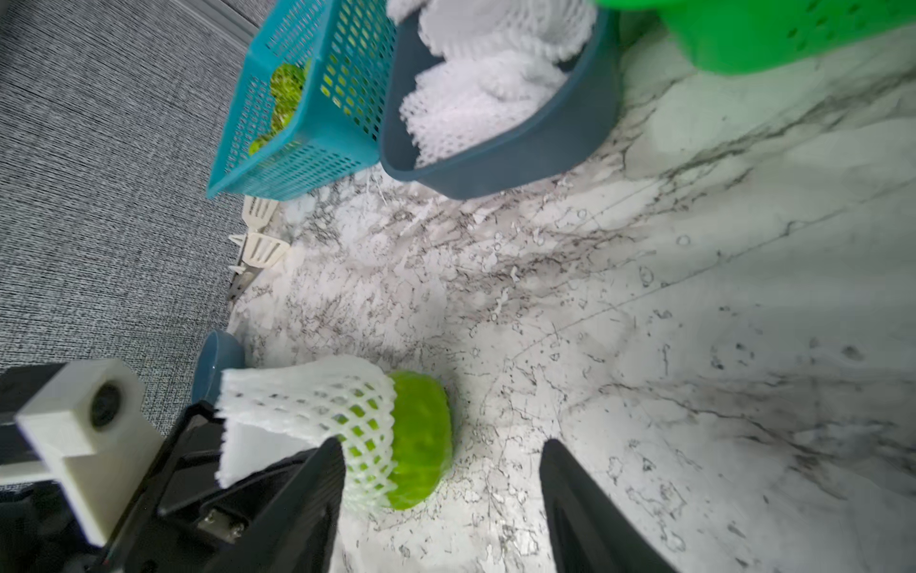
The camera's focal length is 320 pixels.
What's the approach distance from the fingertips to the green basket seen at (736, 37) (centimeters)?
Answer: ~9.9 centimeters
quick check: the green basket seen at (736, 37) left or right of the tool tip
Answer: right
